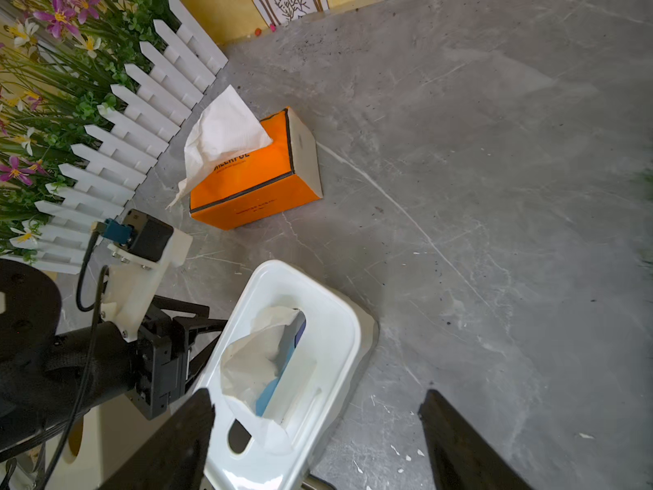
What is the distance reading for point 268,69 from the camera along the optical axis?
46.4cm

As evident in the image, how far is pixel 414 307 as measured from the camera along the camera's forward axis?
0.30m

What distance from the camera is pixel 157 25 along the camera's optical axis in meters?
0.41

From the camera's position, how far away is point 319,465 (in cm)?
29.4

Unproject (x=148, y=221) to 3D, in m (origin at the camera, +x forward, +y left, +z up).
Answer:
(0.223, 0.150, 0.018)

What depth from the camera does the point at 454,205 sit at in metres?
0.31

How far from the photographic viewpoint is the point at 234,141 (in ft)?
0.93

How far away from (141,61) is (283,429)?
53.9 centimetres

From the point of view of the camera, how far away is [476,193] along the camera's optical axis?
0.30m

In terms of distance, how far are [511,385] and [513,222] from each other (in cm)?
14.2

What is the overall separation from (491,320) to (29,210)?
27.04 inches

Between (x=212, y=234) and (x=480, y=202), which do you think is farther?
(x=212, y=234)

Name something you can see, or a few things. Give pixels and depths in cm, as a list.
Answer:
- white fence (132, 128): 47.4 cm
- tissue paper (250, 360): 22.5 cm
- grey table (505, 211): 28.7 cm
- white tissue box (339, 339): 23.6 cm
- orange tissue pack (250, 186): 31.3 cm

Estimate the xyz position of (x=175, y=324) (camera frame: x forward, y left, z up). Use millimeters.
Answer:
(250, 142, -69)

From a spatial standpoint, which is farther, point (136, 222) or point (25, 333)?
point (136, 222)

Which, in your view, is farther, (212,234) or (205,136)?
(212,234)

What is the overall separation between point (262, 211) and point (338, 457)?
0.28 meters

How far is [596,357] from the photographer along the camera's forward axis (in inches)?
9.37
